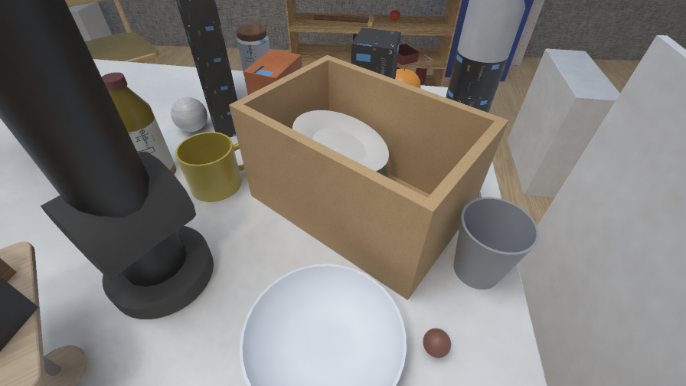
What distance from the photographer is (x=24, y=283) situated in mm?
325

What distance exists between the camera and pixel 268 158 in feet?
1.554

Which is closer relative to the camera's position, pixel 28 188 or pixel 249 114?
pixel 249 114

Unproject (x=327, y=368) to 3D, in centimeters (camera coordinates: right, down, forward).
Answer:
(-1.7, 19.4, 38.8)

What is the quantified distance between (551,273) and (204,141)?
39.42 inches

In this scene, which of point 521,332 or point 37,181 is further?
point 37,181

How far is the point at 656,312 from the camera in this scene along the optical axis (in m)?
0.643

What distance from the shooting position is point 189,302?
1.437 feet

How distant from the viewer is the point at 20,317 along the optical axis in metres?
0.293

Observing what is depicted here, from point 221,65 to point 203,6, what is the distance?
93mm

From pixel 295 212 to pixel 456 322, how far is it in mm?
259

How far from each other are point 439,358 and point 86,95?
0.415 m

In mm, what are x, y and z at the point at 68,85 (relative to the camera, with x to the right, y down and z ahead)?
(-195, -76, 249)

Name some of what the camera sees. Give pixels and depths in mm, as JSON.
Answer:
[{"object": "ball", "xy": [436, 342], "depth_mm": 384}, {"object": "bowl", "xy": [323, 332], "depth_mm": 417}, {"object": "mug", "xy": [213, 175], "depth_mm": 533}]

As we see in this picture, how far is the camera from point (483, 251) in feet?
1.304

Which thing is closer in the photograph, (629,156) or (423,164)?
(423,164)

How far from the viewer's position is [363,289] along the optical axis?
43.1 cm

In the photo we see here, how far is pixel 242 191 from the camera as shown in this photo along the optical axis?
589 mm
